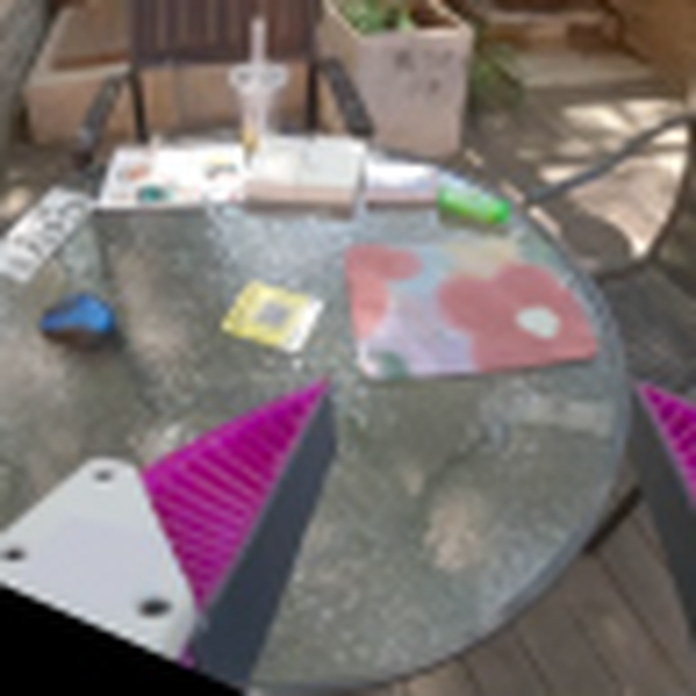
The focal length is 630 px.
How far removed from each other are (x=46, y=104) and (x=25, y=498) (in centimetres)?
214.8

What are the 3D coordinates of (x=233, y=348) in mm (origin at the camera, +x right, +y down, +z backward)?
(-119, 4, -648)

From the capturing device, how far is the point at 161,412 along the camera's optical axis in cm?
58.8

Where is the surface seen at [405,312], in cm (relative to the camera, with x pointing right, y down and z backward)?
(6.2, -3.9, -68.2)

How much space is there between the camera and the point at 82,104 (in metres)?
2.19

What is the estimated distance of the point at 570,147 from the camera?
234.2 centimetres

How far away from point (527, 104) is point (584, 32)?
100.2 cm

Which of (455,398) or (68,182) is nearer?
(455,398)

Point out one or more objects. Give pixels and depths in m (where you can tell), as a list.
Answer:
- white bottle (269, 104): 0.867 m
- white box (168, 190): 0.823 m
- planter (398, 68): 1.932 m
- round glass table (111, 441)

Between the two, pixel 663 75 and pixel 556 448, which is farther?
pixel 663 75

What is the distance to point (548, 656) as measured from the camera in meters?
1.08

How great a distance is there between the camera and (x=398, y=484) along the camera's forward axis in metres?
0.54

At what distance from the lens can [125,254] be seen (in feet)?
2.41

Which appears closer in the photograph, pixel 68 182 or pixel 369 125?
pixel 68 182

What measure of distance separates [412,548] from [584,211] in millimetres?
1811

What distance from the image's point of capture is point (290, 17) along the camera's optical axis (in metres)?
1.34

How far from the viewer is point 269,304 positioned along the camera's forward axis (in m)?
0.69

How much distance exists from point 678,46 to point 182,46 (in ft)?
8.71
